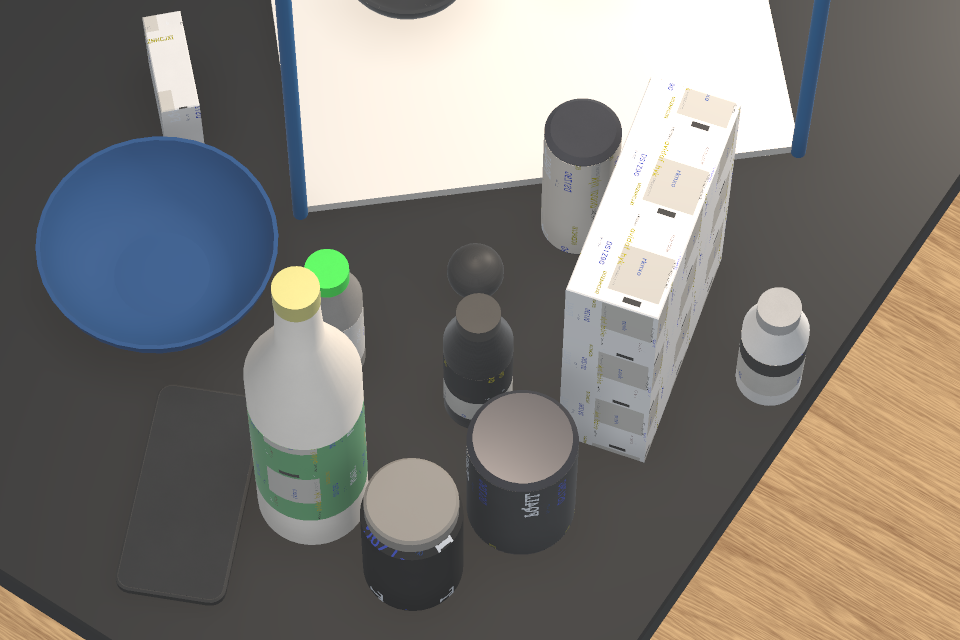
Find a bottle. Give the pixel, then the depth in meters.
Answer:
[773, 348], 2.494 meters

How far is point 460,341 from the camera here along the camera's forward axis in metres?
2.464

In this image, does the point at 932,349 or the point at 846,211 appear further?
the point at 932,349

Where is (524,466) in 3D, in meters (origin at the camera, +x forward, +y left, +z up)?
(2.419, -0.029, -0.096)

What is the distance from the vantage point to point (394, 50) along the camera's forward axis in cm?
268.4

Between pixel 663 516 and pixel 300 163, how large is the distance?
349 millimetres

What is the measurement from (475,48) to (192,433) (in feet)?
1.200

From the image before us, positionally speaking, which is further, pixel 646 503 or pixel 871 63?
pixel 871 63

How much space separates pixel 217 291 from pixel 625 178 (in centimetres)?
34.9

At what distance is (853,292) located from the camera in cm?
260.4

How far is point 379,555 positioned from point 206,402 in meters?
0.205

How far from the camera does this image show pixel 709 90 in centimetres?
267.0

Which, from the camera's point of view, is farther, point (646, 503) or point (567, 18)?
point (567, 18)

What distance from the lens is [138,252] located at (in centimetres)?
261.2

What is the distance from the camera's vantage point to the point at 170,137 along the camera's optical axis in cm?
259.9

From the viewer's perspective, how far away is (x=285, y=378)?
232.5cm

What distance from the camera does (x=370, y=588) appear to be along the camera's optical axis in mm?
2490

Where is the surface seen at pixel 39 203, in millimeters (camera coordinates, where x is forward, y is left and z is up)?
(2635, 313, 83)

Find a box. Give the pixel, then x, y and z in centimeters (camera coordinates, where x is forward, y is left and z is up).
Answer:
(173, 76), at (260.6, 21.6, 17.1)
